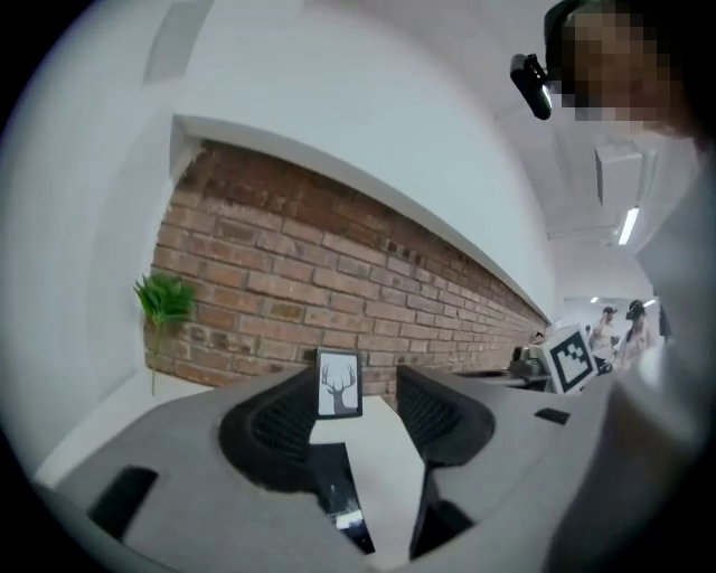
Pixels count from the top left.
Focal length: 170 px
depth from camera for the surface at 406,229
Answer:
634 millimeters
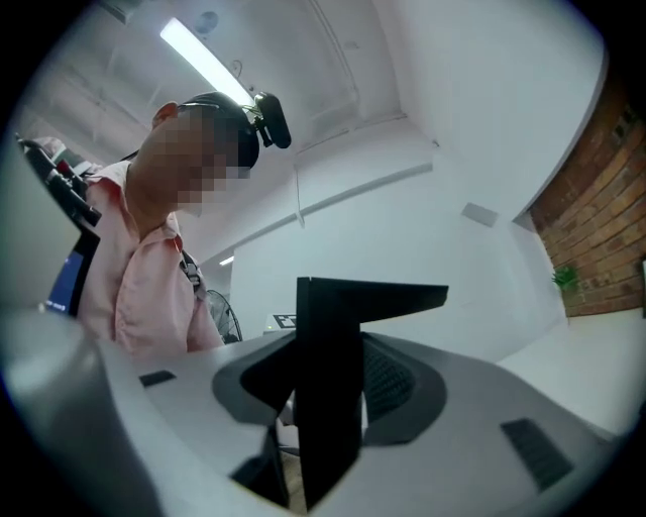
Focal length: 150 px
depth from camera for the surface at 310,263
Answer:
1208 millimeters
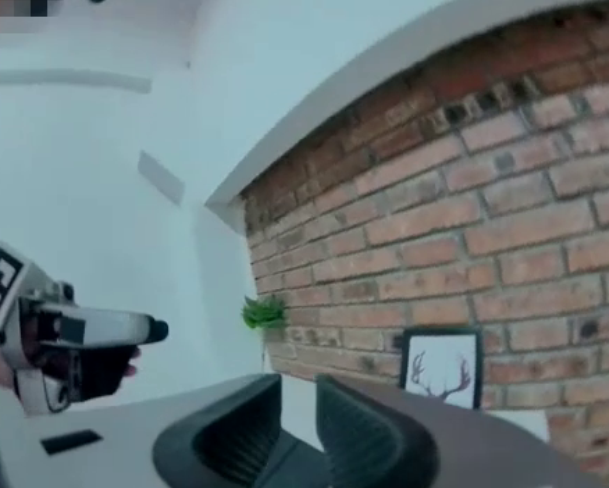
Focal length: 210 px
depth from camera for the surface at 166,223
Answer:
721 millimeters
